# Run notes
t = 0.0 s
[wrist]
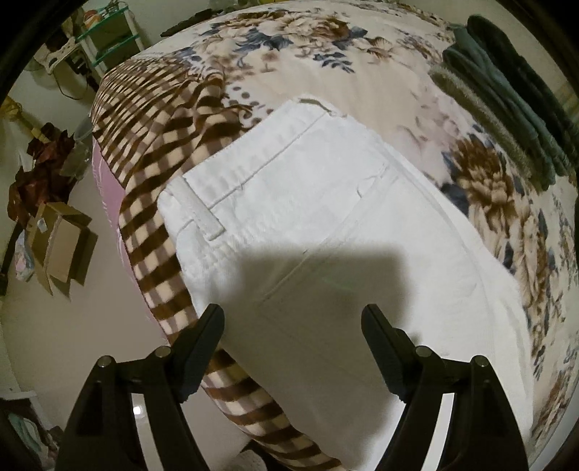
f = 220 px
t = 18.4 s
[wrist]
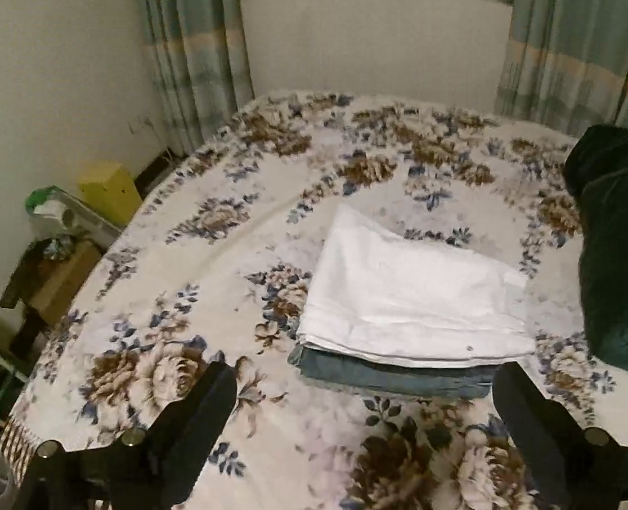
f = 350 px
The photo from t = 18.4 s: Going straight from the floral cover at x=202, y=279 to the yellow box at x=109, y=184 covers one hundred five centimetres.
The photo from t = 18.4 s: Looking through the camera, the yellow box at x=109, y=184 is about one hundred forty centimetres away.
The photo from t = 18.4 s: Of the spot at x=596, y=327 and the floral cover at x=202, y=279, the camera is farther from the floral cover at x=202, y=279.
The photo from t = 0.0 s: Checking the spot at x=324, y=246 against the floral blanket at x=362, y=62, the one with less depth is the spot at x=324, y=246.
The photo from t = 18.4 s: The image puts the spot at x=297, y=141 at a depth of one hundred ten centimetres.
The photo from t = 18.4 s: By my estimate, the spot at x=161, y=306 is seventy centimetres from the camera.
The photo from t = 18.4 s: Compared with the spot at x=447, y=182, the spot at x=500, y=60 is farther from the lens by thirty centimetres.
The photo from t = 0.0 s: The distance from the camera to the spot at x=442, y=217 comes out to seventeen centimetres.
